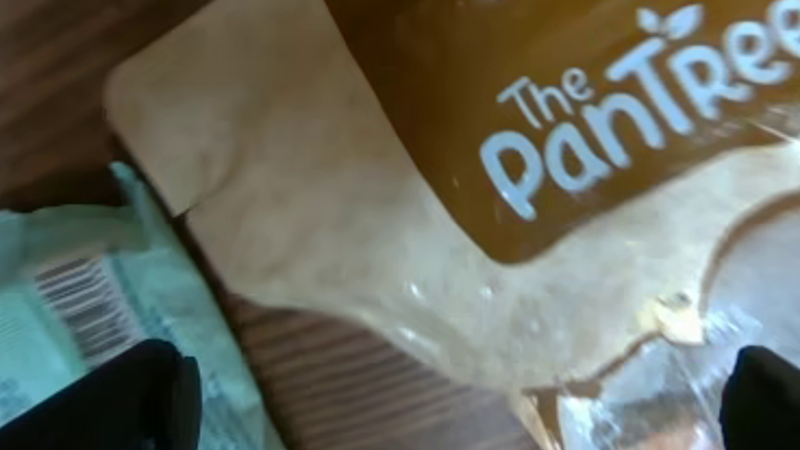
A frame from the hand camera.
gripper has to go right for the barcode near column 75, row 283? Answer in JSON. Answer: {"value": false}
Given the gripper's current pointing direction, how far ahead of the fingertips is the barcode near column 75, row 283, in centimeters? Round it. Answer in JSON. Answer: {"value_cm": 4}
